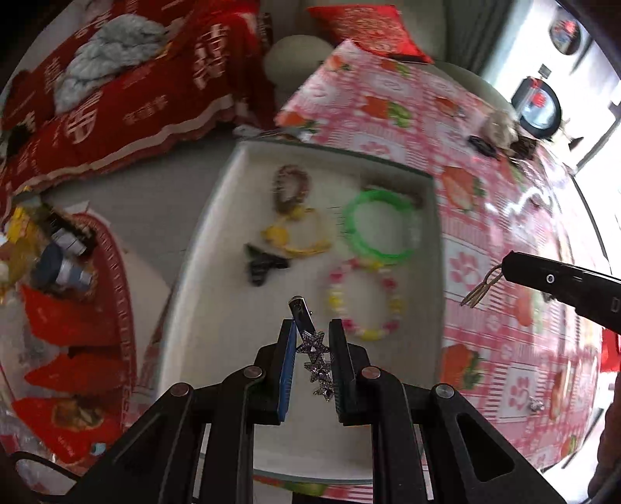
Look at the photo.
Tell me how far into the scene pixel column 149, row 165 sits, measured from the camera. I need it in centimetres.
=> about 90.4 centimetres
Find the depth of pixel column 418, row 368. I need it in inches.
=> about 7.1 inches
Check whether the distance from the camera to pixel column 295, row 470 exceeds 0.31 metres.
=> no
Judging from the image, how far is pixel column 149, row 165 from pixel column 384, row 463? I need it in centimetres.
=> about 131.2 centimetres
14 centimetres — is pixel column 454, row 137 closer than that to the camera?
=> no
